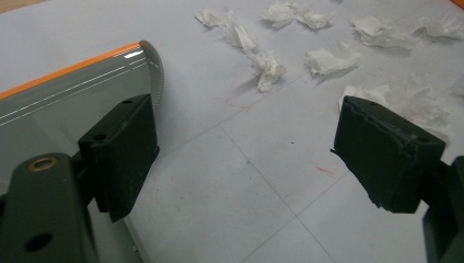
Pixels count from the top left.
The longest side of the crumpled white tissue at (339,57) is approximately 49 mm.
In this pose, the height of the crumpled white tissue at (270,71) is 18 mm.
